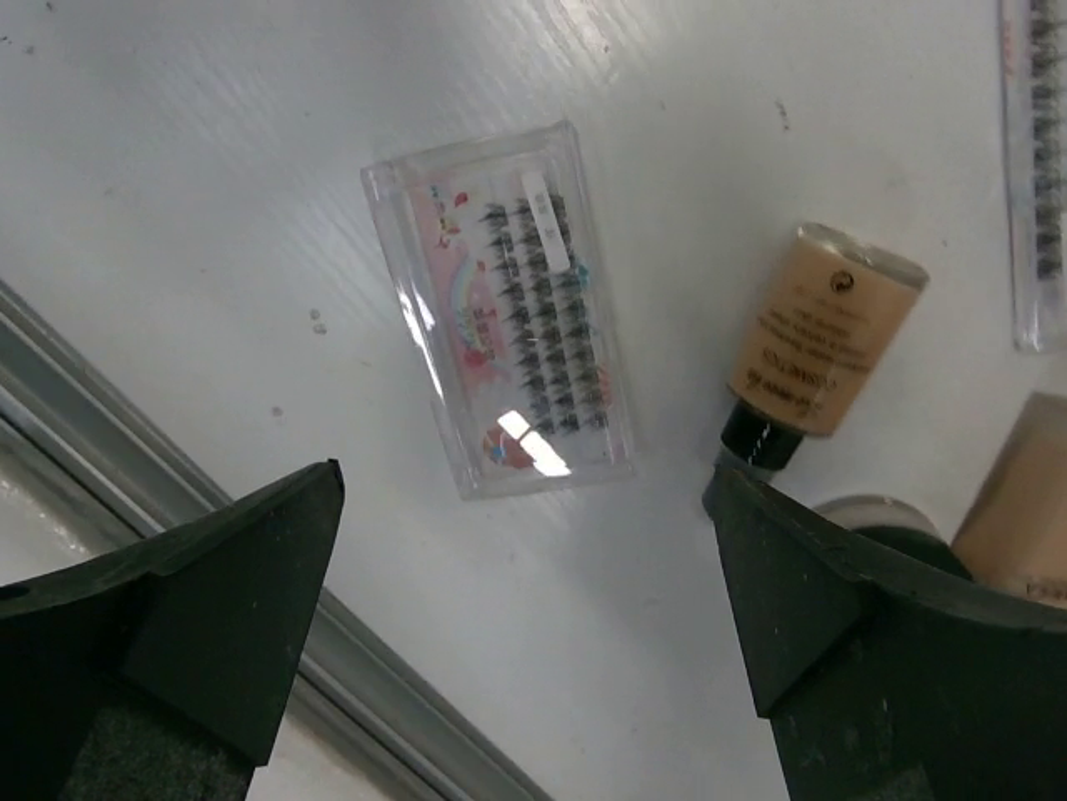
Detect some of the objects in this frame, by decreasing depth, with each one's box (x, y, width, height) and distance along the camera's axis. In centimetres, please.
1. false eyelash box: [362, 122, 270, 377], 20.6 cm
2. brown cosmetic bottle: [720, 224, 209, 257], 17.0 cm

